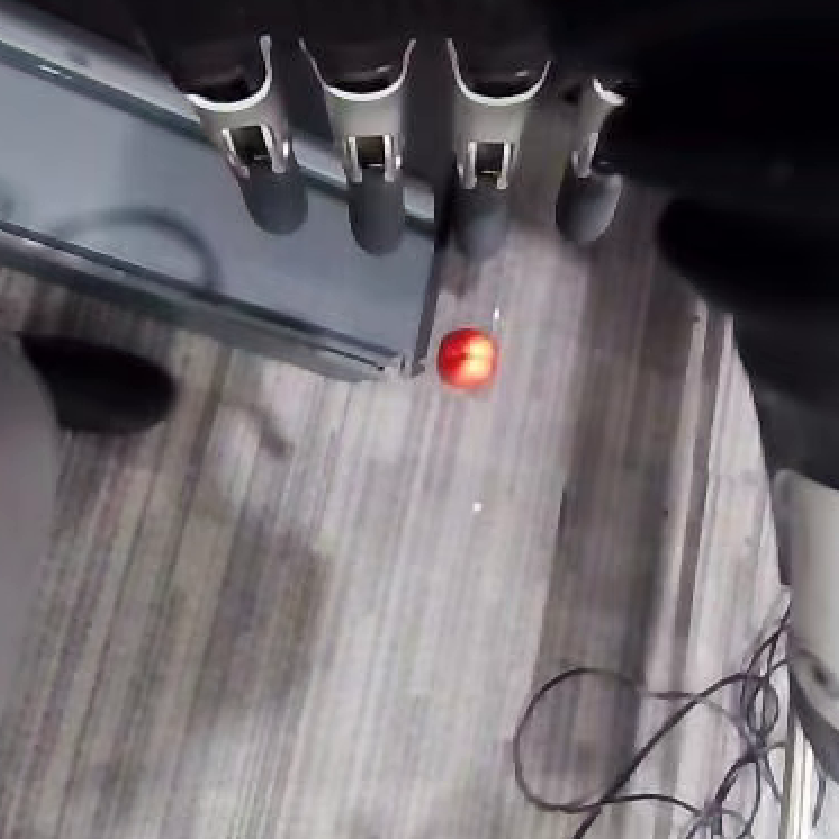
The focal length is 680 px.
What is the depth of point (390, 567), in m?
0.662
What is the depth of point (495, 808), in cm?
71.1
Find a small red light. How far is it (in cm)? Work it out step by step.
Position in the image: (466, 352)
Opposite edges: (467, 329), (467, 390)
Apparent span = 390 − 329 = 61 px
Actual span ≈ 6.0 cm
Depth = focal length × actual span / apparent span = 680 × 6.0 / 61 = 66.9 cm
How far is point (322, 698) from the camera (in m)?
0.624
